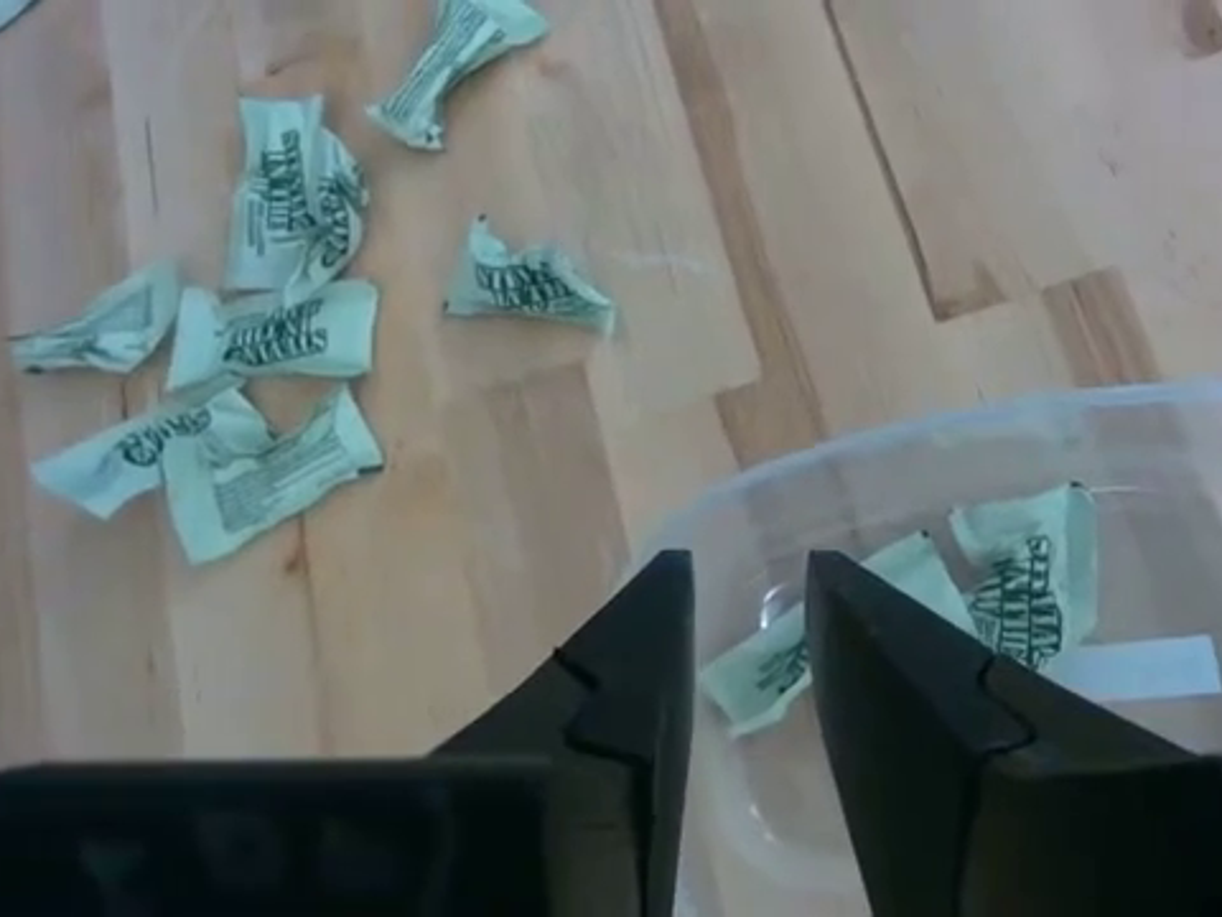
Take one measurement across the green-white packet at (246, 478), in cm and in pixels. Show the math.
Real span ≈ 5.8 cm
Edge pixels: (170, 509), (366, 431)
Span in the image = √((366 - 170)² + (509 - 431)²) = 211 px
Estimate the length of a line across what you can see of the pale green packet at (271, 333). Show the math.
Real span ≈ 2.3 cm
Edge pixels: (270, 295), (274, 374)
Span in the image = √((274 - 270)² + (374 - 295)²) = 79 px
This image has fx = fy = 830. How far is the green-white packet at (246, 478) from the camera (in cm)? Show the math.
Depth = focal length × real span / span in the image = 830 × 5.8 / 211 = 22.8 cm
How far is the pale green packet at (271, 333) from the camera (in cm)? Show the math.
Depth = focal length × real span / span in the image = 830 × 2.3 / 79 = 24.2 cm
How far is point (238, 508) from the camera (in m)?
0.23
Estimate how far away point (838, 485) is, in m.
0.20
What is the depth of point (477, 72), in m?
0.24
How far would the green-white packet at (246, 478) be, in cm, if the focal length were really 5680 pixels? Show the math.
Depth = focal length × real span / span in the image = 5680 × 5.8 / 211 = 156.1 cm
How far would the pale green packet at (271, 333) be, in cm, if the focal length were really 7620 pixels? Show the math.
Depth = focal length × real span / span in the image = 7620 × 2.3 / 79 = 221.8 cm
